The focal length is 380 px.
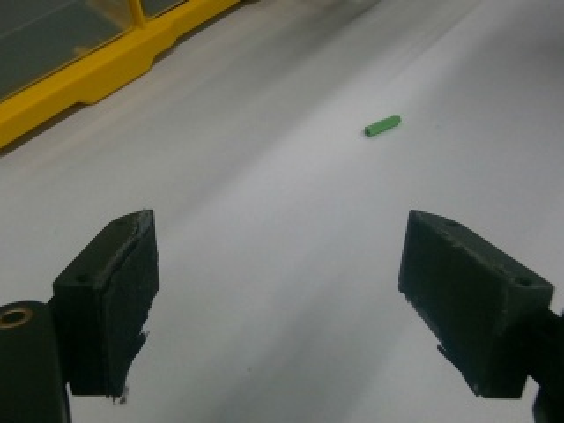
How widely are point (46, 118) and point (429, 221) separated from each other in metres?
0.236

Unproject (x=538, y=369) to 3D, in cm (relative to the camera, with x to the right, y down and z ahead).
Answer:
(4.5, 2.8, 7.2)

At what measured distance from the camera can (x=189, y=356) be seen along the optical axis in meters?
0.169

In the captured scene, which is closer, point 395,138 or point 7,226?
point 7,226

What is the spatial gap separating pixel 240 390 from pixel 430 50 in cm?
27.2

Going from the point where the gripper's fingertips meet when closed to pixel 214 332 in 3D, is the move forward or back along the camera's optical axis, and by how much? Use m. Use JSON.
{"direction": "forward", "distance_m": 0.062}

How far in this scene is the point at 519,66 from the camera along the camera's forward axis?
289 mm

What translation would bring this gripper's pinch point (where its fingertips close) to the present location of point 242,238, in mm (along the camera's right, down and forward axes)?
(-20, 7, 89)

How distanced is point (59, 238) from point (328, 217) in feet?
0.483

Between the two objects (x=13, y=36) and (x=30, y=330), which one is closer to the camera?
(x=30, y=330)

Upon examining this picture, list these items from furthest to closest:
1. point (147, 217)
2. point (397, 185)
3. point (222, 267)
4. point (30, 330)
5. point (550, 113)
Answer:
point (550, 113) → point (397, 185) → point (222, 267) → point (147, 217) → point (30, 330)

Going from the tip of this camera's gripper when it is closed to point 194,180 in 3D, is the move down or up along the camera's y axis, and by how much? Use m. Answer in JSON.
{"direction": "up", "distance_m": 0.026}

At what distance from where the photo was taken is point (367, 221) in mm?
212

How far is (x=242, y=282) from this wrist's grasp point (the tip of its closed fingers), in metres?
0.083

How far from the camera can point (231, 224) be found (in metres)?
0.207

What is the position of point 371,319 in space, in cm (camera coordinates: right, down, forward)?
(4.1, 5.1, 18.3)

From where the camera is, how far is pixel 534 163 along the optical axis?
9.44 inches

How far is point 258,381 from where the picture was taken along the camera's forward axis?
0.544 feet

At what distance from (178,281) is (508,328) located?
0.488 feet

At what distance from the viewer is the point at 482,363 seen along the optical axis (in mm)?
77

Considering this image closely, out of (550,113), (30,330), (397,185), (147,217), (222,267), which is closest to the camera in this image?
(30,330)

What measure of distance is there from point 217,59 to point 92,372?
0.261 m

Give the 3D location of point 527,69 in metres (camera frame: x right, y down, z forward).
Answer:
(0.174, -0.101, 0.288)

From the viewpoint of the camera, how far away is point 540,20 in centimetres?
32.3

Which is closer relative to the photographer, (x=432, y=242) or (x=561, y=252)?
(x=432, y=242)

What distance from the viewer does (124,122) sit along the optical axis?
0.804 ft

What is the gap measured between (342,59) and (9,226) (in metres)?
0.247
